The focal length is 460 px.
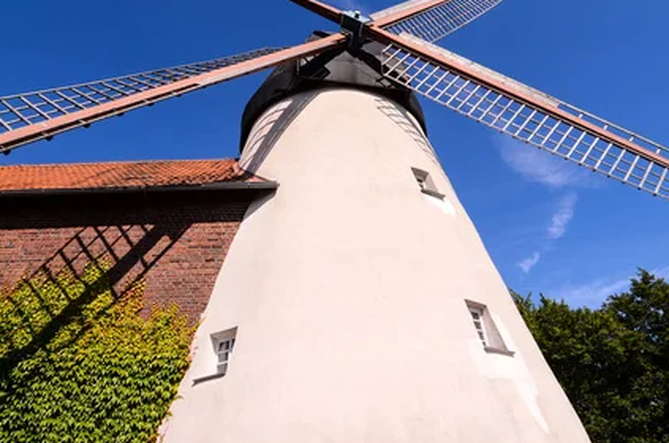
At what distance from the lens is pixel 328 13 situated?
11.6 metres

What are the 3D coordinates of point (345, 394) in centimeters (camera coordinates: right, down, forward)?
(13, 203, 560)

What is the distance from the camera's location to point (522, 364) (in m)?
6.78

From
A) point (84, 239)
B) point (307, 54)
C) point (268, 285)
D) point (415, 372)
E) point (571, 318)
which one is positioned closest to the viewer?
point (415, 372)

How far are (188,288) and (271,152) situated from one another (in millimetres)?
3364

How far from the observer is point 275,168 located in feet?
29.8

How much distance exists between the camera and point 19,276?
7.79m

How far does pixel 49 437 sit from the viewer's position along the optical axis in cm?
631

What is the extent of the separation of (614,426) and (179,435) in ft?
61.8

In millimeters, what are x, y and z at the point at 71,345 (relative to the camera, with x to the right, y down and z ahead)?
(-3951, 1847, 7009)

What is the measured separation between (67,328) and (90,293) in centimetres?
62

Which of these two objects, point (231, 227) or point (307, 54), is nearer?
point (231, 227)

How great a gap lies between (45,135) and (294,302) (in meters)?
4.24

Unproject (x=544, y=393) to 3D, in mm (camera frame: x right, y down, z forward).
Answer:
(2932, 2373, 6620)

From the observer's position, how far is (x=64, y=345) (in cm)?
700

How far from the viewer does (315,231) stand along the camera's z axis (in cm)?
739

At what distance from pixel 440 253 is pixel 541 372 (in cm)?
222

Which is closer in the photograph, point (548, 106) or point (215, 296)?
point (215, 296)

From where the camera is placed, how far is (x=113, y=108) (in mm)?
7330

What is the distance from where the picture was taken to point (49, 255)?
8.00 m

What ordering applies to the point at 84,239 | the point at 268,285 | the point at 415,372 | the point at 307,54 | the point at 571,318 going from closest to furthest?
the point at 415,372
the point at 268,285
the point at 84,239
the point at 307,54
the point at 571,318

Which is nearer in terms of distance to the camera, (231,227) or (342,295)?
(342,295)

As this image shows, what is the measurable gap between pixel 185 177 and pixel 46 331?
369cm
